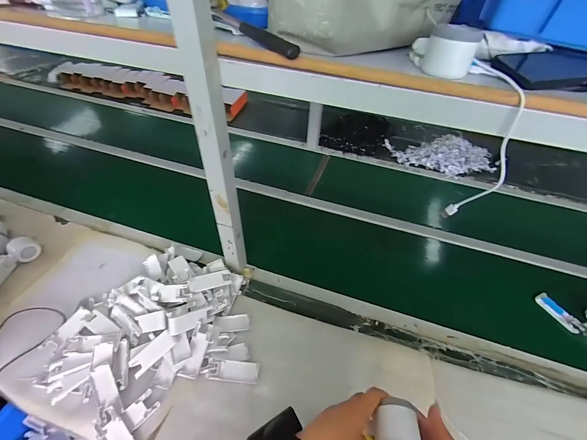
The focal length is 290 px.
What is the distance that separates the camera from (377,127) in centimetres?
139.7

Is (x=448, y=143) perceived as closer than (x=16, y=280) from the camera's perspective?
No

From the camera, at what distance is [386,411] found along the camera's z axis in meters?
0.390

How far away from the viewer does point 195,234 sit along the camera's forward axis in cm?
84.2

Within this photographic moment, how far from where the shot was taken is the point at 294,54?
15.67 inches

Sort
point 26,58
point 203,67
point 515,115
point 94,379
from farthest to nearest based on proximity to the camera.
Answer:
point 26,58 > point 94,379 > point 203,67 > point 515,115

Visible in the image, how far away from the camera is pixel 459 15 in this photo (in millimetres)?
624

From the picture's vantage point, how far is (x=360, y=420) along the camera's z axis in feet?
1.243

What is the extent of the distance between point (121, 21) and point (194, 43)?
0.287m

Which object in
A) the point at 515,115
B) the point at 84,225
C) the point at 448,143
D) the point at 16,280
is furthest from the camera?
the point at 448,143

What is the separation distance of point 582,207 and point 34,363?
1722 millimetres

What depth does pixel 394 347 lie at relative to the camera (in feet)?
2.134

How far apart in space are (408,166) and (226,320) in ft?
3.015

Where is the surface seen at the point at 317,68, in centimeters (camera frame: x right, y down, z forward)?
(3.4, -21.1, 40.0)

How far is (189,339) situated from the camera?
612 millimetres

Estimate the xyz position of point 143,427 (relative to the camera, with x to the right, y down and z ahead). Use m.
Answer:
(-0.275, 0.381, 0.528)

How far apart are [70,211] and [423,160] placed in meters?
1.287

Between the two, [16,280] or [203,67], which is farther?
[16,280]

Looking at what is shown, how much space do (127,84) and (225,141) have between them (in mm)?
1344

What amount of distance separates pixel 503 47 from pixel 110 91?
171.2 centimetres

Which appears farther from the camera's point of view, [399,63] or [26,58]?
[26,58]

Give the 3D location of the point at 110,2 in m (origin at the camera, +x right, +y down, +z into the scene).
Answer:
(-0.368, -0.437, 0.579)

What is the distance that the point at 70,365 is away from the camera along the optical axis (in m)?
0.587
